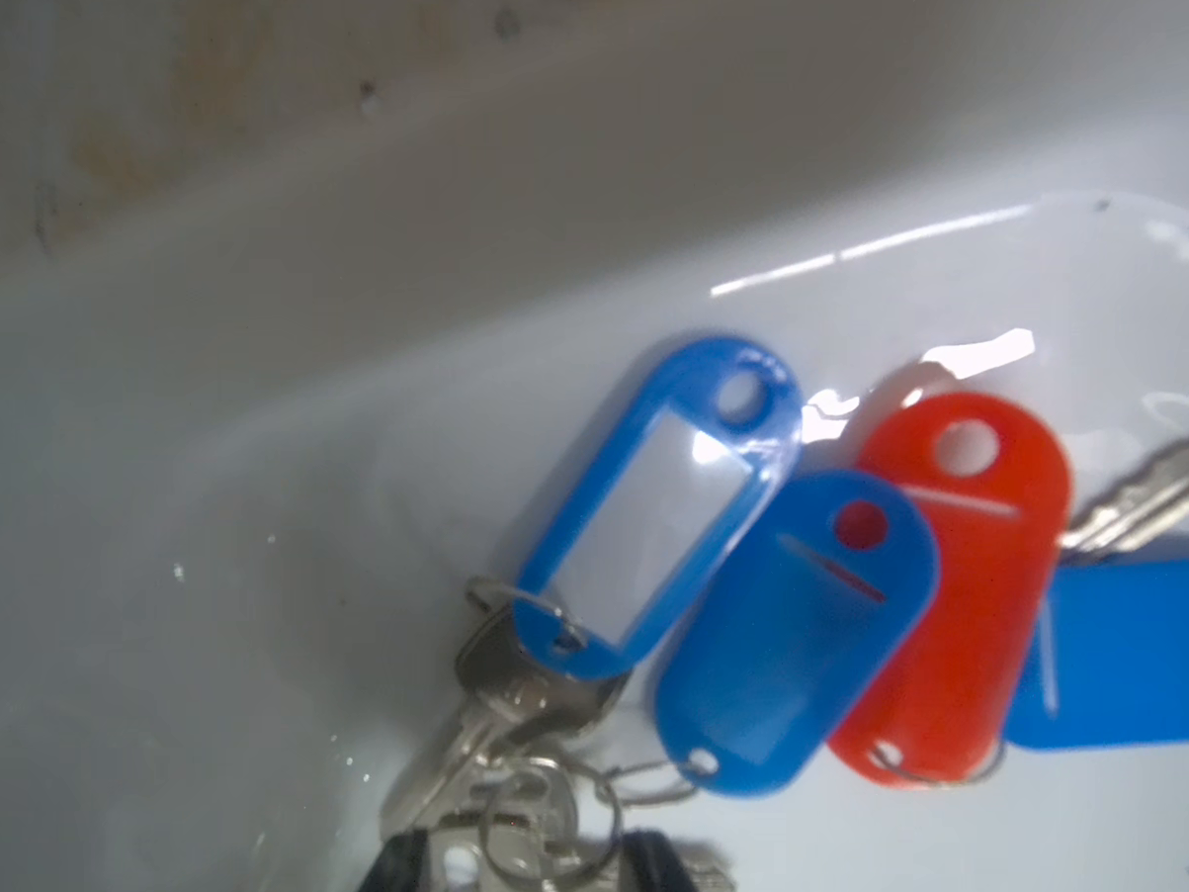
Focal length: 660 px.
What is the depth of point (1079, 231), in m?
0.071
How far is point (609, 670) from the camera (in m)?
0.091
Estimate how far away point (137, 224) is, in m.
0.083
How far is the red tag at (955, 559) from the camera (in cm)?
8.2
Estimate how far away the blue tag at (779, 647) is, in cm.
9.0
